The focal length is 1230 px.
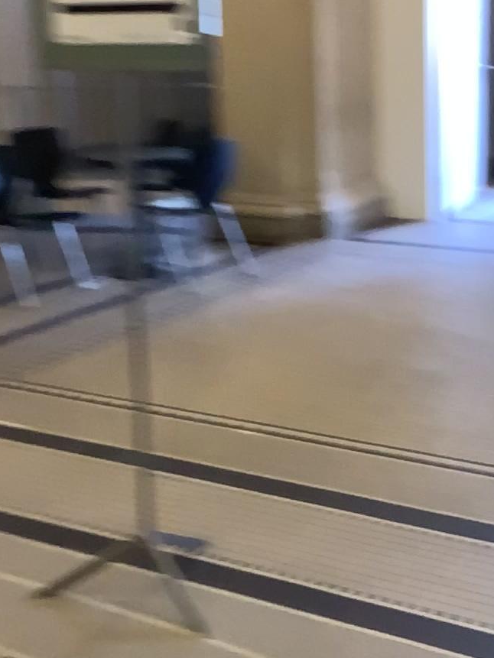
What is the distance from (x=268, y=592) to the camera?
11.0 ft

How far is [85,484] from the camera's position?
416cm

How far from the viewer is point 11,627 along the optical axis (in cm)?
324

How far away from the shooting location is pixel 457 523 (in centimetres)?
371

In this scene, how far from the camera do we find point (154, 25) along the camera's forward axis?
9.93 feet

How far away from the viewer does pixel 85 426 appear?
4.69m

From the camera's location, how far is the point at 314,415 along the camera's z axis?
15.4ft
